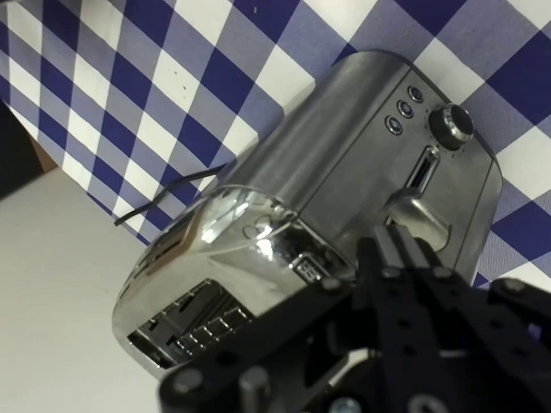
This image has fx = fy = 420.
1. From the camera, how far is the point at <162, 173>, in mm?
511
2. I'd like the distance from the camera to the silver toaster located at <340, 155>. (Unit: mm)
211
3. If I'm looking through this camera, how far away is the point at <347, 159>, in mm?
211
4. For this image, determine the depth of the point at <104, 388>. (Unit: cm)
63.9
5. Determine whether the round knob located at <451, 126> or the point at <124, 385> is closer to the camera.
round knob located at <451, 126>
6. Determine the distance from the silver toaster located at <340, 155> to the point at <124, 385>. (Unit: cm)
57.6
